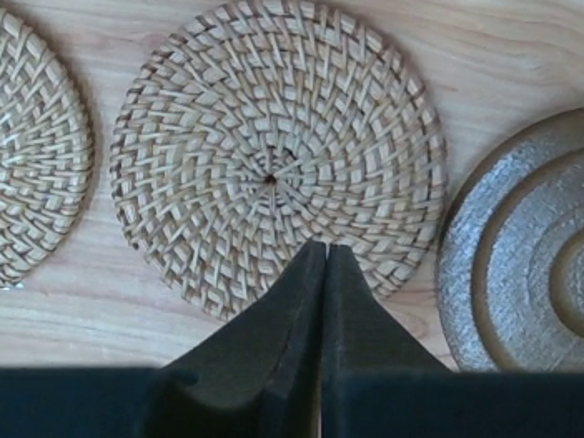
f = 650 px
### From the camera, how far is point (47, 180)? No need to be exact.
~0.22 m.

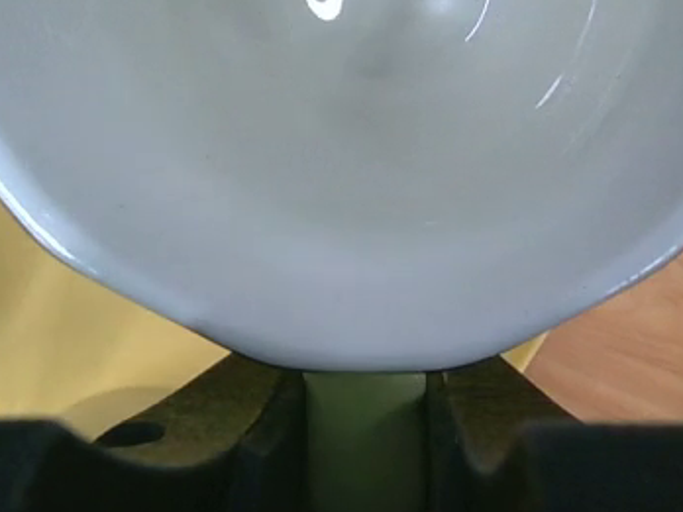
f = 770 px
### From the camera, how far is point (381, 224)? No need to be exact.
~0.10 m.

